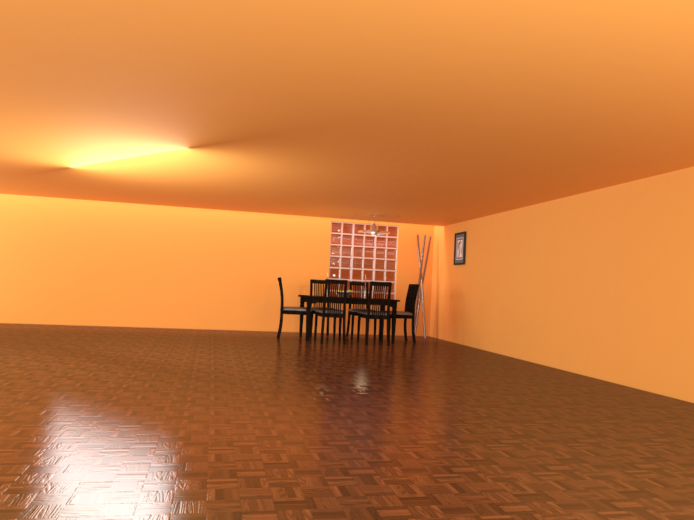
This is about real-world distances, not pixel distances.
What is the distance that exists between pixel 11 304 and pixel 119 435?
6578 mm

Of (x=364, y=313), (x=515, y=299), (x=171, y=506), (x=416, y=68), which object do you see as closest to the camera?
(x=171, y=506)

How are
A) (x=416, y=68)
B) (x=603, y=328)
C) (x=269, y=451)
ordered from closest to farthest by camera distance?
(x=269, y=451) < (x=416, y=68) < (x=603, y=328)

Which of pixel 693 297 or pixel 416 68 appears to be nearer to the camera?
pixel 416 68

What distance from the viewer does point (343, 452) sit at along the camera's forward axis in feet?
8.40

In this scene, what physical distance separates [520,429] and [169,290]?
6.51 m

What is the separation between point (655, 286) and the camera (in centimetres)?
472

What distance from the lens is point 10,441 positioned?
249 centimetres

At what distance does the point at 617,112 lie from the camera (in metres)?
3.23

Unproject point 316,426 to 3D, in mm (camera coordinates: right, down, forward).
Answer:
(-151, 835, 3005)

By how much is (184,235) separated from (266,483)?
23.0 ft

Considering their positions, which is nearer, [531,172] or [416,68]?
[416,68]

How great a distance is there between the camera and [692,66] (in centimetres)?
256

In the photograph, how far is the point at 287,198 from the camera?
705 cm

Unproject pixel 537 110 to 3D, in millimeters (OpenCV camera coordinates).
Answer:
(1030, -814, 3257)

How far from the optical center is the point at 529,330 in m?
6.54

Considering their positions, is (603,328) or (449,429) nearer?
(449,429)

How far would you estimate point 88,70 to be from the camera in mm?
2967

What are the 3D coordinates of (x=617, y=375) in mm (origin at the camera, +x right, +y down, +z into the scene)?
(2295, 979, 5094)

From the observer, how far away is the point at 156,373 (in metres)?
4.46

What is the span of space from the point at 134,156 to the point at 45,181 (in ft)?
7.41

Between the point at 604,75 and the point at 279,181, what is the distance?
3.65m

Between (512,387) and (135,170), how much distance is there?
3905 mm
